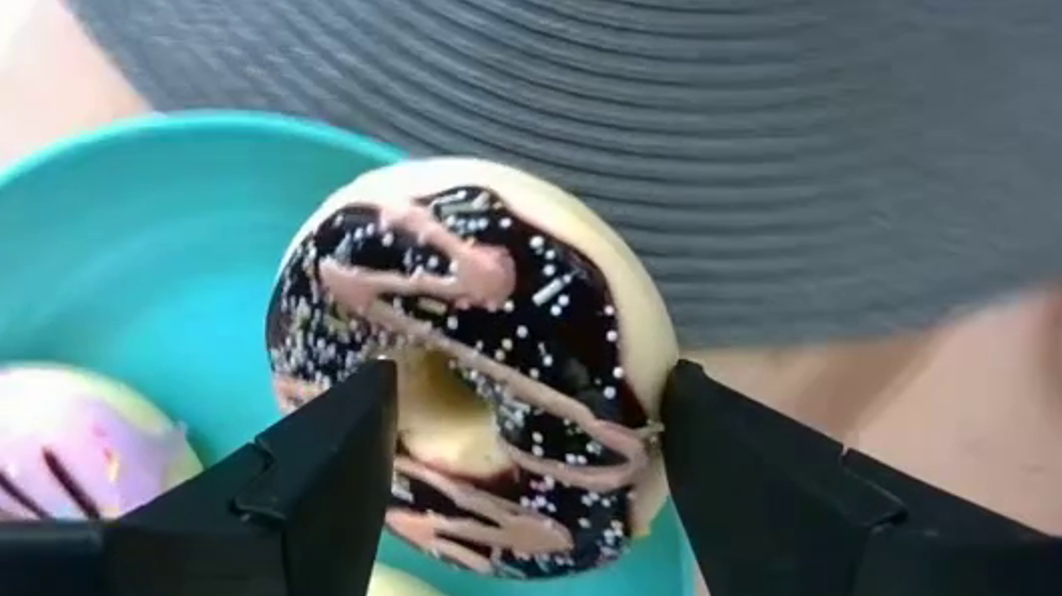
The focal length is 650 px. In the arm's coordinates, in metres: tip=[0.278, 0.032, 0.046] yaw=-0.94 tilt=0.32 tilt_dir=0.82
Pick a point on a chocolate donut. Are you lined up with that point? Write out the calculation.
Chocolate donut: pixel (458, 271)
Going straight down, the gripper lands at: (539, 398)
Error right in the picture ≈ -0.012 m
Error up in the picture ≈ 0.021 m
Picture right, in the arm's axes = (cos(yaw), sin(yaw)) = (cos(-0.94), sin(-0.94)) = (0.590, -0.808)
Picture up, in the arm's axes = (-sin(yaw), cos(yaw)) = (0.808, 0.590)
Move = error right · picture right + error up · picture up = -0.012 · (0.590, -0.808) + 0.021 · (0.808, 0.590) = (0.010, 0.022) m
Goal = tip + move = (0.278, 0.032) + (0.010, 0.022) = (0.288, 0.054) m
Distance to move = √(0.010² + 0.022²) = 0.024 m
Lined up (within 0.02 m)? 0.024 ≥ 0.02, so no
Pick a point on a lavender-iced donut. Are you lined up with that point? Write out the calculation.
Lavender-iced donut: pixel (25, 442)
Going straight down, the gripper lands at: (539, 398)
Error right in the picture ≈ -0.102 m
Error up in the picture ≈ -0.012 m
Picture right, in the arm's axes = (cos(yaw), sin(yaw)) = (cos(-0.94), sin(-0.94)) = (0.590, -0.808)
Picture up, in the arm's axes = (-sin(yaw), cos(yaw)) = (0.808, 0.590)
Move = error right · picture right + error up · picture up = -0.102 · (0.590, -0.808) + (-0.012) · (0.808, 0.590) = (-0.070, 0.075) m
Goal = tip + move = (0.278, 0.032) + (-0.070, 0.075) = (0.208, 0.107) m
Distance to move = √((-0.070)² + 0.075²) = 0.103 m
Lined up (within 0.02 m)? 0.103 ≥ 0.02, so no
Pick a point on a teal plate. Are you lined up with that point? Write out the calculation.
Teal plate: pixel (97, 267)
Going straight down, the gripper lands at: (539, 398)
Error right in the picture ≈ -0.101 m
Error up in the picture ≈ 0.022 m
Picture right, in the arm's axes = (cos(yaw), sin(yaw)) = (cos(-0.94), sin(-0.94)) = (0.590, -0.808)
Picture up, in the arm's axes = (-sin(yaw), cos(yaw)) = (0.808, 0.590)
Move = error right · picture right + error up · picture up = -0.101 · (0.590, -0.808) + 0.022 · (0.808, 0.590) = (-0.042, 0.095) m
Goal = tip + move = (0.278, 0.032) + (-0.042, 0.095) = (0.236, 0.127) m
Distance to move = √((-0.042)² + 0.095²) = 0.104 m
Lined up (within 0.02 m)? 0.104 ≥ 0.02, so no
